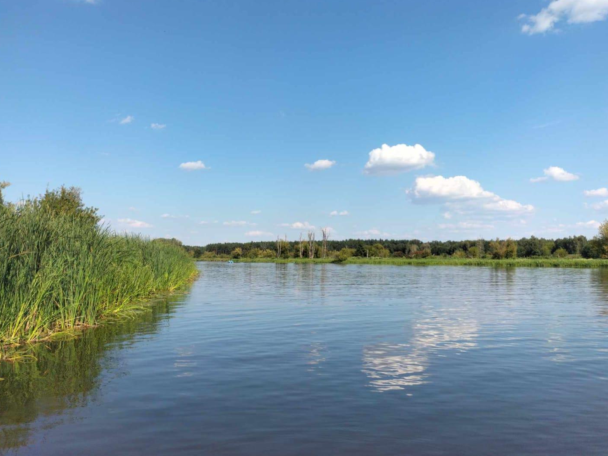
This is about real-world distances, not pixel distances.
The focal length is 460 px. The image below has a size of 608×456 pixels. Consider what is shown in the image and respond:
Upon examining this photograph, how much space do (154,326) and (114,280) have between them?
12.1 feet

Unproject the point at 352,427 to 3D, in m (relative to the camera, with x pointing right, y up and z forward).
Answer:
(0.69, -2.86, 6.50)

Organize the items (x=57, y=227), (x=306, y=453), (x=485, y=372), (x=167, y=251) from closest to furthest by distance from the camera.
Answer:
(x=306, y=453)
(x=485, y=372)
(x=57, y=227)
(x=167, y=251)

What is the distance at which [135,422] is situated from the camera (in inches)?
263

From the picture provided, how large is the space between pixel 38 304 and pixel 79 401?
560 cm

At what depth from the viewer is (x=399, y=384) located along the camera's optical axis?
344 inches

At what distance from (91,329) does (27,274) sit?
11.7ft

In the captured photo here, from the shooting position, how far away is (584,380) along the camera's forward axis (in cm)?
905

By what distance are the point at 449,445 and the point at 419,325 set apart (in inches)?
410

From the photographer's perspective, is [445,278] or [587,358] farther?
[445,278]

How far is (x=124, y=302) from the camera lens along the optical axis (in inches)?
758

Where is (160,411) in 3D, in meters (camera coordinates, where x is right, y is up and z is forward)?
(-2.28, -2.92, 7.16)

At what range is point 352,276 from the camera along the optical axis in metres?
49.2

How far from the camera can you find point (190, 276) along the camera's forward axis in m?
45.8

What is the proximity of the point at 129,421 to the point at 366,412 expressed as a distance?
361cm

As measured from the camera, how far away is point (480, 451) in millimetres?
5695

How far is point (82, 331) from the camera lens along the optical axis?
14220 millimetres

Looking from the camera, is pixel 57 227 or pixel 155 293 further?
pixel 155 293

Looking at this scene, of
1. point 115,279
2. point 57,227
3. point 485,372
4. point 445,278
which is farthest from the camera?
point 445,278

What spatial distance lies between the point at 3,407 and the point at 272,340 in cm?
723

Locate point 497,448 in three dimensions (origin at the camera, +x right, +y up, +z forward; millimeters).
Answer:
(2469, -2812, 5820)

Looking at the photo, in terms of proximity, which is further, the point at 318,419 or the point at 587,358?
the point at 587,358

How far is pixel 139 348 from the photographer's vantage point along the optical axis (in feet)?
39.4
